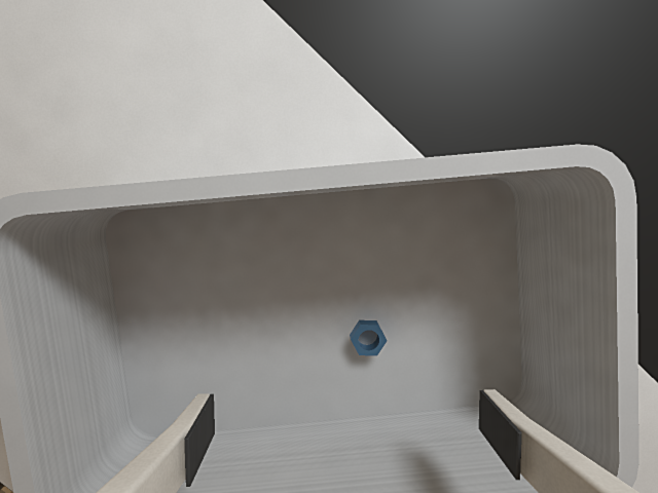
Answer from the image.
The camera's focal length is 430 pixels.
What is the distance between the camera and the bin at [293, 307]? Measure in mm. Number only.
220
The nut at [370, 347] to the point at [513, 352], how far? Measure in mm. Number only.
77
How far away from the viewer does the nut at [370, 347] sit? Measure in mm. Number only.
218
